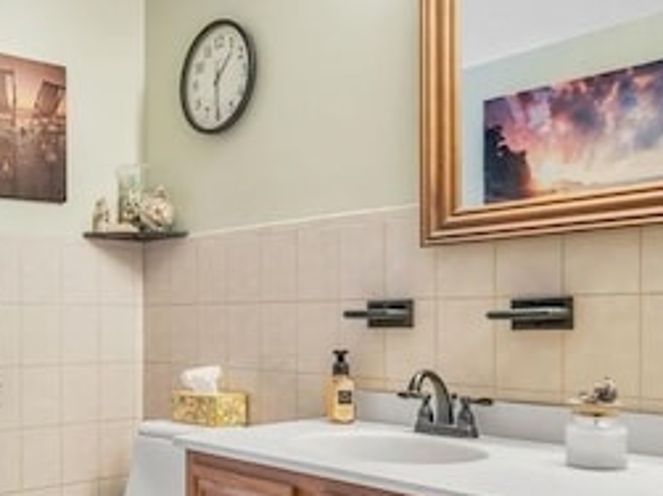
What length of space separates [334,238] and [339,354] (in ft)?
1.07

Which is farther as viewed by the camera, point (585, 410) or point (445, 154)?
point (445, 154)

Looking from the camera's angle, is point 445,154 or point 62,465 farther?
point 62,465

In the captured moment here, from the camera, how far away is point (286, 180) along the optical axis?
2.34 metres

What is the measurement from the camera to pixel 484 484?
130 cm

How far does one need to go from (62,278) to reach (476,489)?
174 centimetres

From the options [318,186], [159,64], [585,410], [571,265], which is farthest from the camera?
[159,64]

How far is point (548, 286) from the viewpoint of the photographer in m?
1.80

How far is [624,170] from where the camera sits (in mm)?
1715

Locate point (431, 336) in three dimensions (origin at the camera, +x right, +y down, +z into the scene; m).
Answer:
(0.23, 0.23, 1.97)

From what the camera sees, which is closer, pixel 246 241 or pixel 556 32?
pixel 556 32

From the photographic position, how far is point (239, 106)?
97.0 inches

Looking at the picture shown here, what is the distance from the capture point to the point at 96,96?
2707mm

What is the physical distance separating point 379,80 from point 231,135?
1.91 ft

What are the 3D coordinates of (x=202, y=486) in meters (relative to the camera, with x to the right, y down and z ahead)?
(-0.30, 0.55, 1.68)

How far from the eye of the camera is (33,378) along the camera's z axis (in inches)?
94.6

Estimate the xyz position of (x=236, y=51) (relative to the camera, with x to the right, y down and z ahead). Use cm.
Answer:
(-32, -62, 251)

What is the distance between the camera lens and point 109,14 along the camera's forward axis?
9.11 feet

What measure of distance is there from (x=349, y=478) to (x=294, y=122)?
4.03 feet

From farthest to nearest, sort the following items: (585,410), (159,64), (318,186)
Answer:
(159,64) > (318,186) > (585,410)

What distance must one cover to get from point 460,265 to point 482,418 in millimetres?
366

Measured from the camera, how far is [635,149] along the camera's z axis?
171 centimetres

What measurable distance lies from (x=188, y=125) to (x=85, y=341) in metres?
0.84
